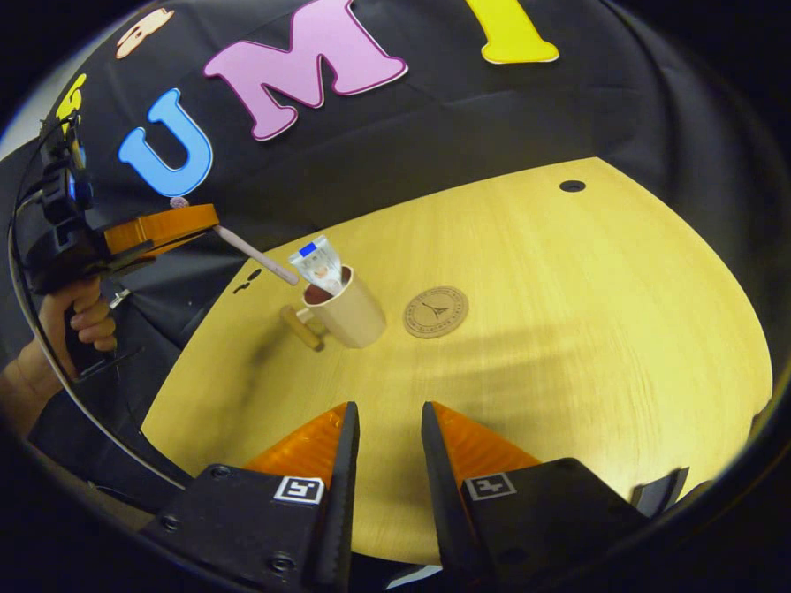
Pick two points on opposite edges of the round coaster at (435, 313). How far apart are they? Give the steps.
Physical size: about 9.0 cm
Opposite edges: (404, 322), (467, 301)
Size in the image = sqrt((467 - 404)^2 + (322 - 301)^2) = 66 px
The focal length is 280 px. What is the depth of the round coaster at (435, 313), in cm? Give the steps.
Distance from the camera = focal length * physical size / size in the image = 280 * 9.0 / 66 = 38.2 cm
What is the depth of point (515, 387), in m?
0.240
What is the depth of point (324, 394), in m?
0.336
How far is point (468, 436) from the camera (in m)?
0.105
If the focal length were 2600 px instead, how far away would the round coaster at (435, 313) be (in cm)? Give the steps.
Distance from the camera = focal length * physical size / size in the image = 2600 * 9.0 / 66 = 354.5 cm
